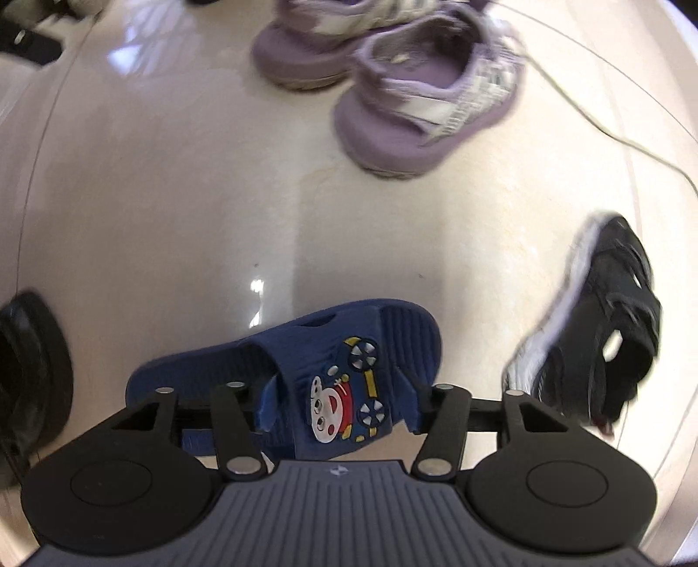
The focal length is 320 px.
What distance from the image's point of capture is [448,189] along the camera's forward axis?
0.701ft

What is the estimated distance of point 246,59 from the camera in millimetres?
197

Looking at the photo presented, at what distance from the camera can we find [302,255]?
8.03 inches

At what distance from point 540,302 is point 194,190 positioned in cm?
27.0

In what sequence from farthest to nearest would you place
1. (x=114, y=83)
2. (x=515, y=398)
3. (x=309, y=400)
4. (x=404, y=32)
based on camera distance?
(x=114, y=83), (x=404, y=32), (x=309, y=400), (x=515, y=398)

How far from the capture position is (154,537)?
0.033 metres

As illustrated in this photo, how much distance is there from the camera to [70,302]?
18.5 centimetres

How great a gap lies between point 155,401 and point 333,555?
67 mm

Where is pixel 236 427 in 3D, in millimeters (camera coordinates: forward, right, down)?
(69, -25, 32)

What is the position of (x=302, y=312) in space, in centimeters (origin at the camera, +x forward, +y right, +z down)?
(20.4, -2.4, 1.2)

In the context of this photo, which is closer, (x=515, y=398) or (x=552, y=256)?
(x=515, y=398)

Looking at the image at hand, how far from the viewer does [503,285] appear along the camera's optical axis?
0.715 ft

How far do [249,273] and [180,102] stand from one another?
5.79 inches

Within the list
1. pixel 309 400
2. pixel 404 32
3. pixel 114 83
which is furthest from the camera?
pixel 114 83

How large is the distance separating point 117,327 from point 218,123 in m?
0.163

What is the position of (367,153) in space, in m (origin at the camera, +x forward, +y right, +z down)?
(0.179, 0.016, -0.083)

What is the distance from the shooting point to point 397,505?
0.146 feet

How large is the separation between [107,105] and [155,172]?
0.097m

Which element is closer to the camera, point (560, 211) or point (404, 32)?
point (404, 32)

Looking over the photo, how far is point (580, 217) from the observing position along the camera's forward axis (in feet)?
0.745

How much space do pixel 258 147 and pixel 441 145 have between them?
122mm

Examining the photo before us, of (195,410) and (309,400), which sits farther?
(309,400)

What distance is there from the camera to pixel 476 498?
0.145 ft
